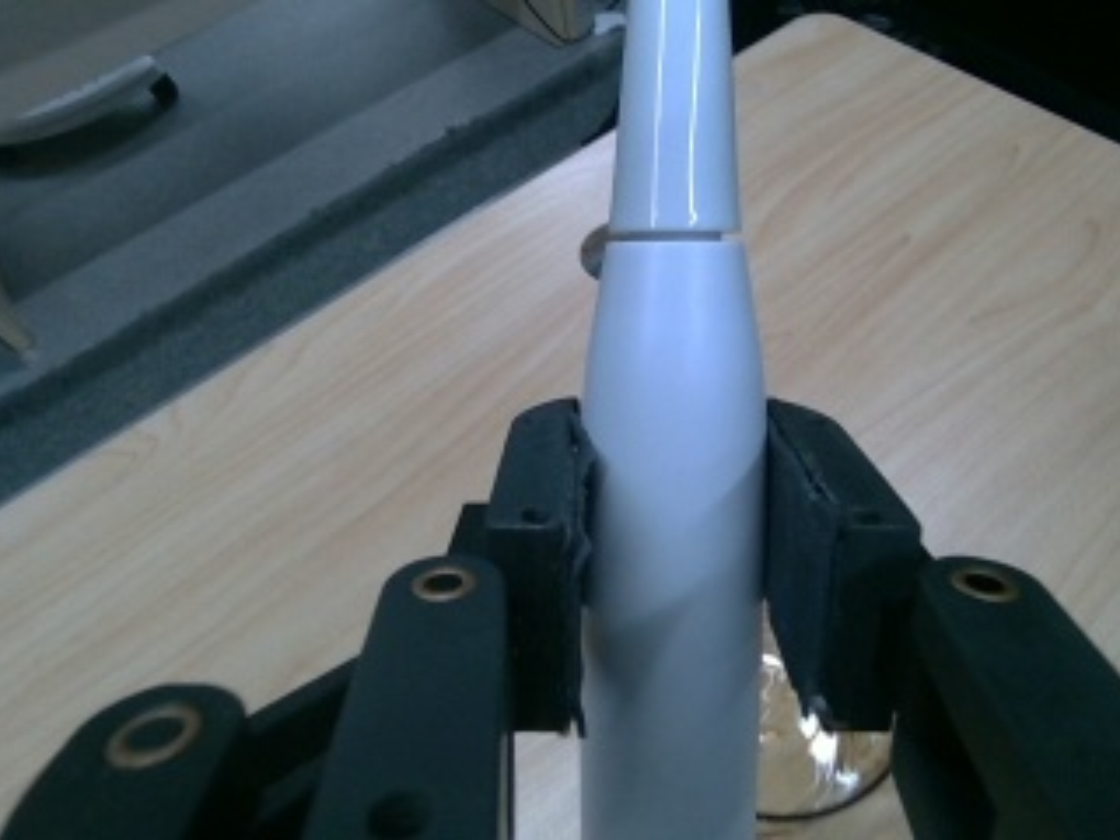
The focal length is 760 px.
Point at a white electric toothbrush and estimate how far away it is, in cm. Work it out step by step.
Pixel: (677, 393)
Opposite edges: (585, 419), (764, 420)
Apparent size = sqrt((764 - 585)^2 + (420 - 419)^2) = 179 px
True size ≈ 2.2 cm
Distance = focal length * true size / apparent size = 760 * 2.2 / 179 = 9.3 cm
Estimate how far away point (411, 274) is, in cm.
42.1
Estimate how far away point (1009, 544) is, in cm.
30.2
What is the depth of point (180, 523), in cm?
35.2
